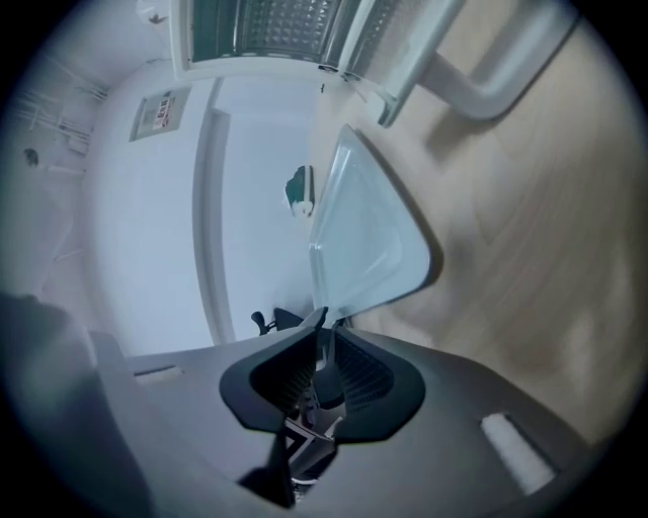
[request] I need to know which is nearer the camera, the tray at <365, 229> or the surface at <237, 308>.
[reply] The tray at <365, 229>, I think.
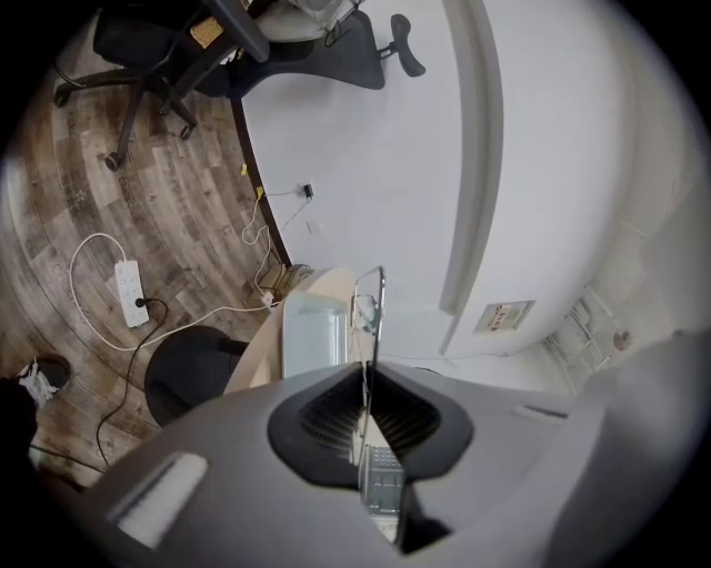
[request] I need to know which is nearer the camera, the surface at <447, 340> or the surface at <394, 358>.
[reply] The surface at <447, 340>, I think.
